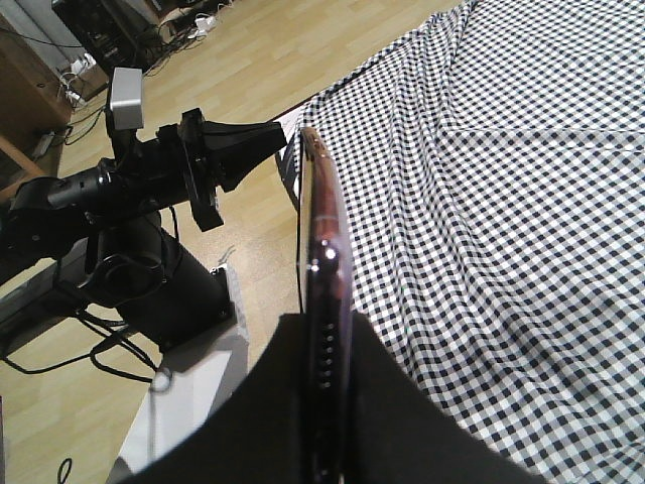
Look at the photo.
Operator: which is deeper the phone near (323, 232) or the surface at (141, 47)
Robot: surface at (141, 47)
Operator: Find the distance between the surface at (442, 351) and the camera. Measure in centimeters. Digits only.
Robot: 72.1
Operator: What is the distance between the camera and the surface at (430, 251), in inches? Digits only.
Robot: 32.9
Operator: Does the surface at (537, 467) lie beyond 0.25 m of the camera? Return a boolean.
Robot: true
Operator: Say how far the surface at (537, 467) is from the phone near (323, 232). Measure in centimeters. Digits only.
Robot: 60.5
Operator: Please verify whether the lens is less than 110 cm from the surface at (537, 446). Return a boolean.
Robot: true
